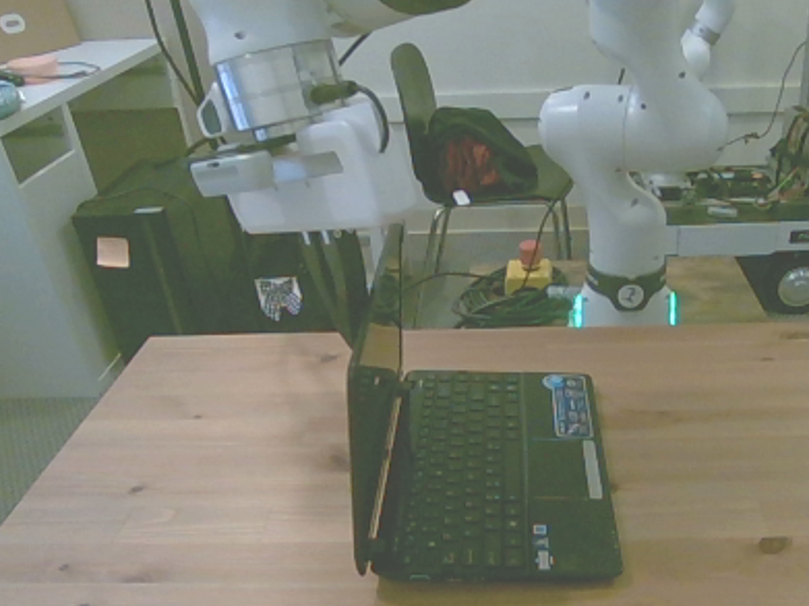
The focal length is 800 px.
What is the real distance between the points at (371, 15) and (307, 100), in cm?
8.7
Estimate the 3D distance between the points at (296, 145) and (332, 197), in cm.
4.5
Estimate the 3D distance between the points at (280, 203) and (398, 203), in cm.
12.3
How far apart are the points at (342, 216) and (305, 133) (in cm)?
6.0
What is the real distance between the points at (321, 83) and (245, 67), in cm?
5.0
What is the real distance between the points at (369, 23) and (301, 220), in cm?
15.3
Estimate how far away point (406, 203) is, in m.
0.547
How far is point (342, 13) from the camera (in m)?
0.586
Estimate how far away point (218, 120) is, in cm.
59.2
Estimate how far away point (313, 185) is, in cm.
57.2
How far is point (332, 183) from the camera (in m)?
0.555
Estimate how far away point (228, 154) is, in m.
0.625
